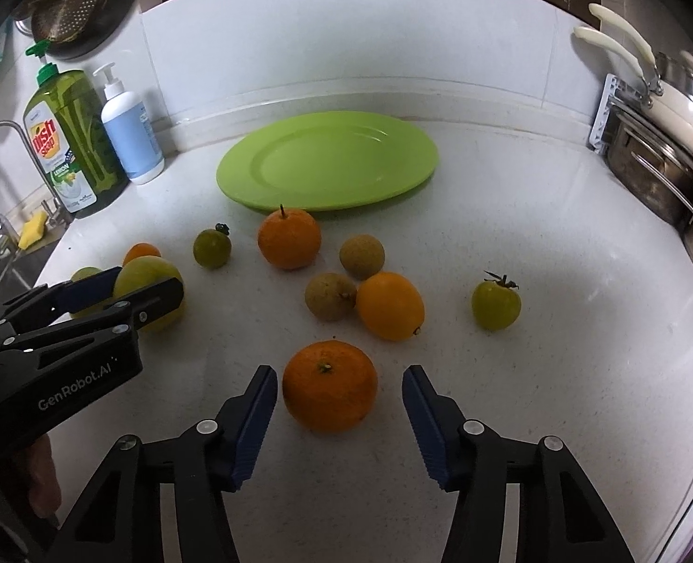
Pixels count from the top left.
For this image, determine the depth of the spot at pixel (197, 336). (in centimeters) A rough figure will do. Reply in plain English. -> About 16cm.
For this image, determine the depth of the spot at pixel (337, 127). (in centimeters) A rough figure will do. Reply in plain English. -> About 32cm.
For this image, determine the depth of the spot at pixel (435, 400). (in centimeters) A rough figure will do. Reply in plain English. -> About 8cm.
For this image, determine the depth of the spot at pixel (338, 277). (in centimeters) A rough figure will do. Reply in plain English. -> About 16cm.
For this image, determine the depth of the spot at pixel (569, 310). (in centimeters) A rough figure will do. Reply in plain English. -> About 16cm.
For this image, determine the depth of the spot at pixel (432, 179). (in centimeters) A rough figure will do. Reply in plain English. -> About 26cm.
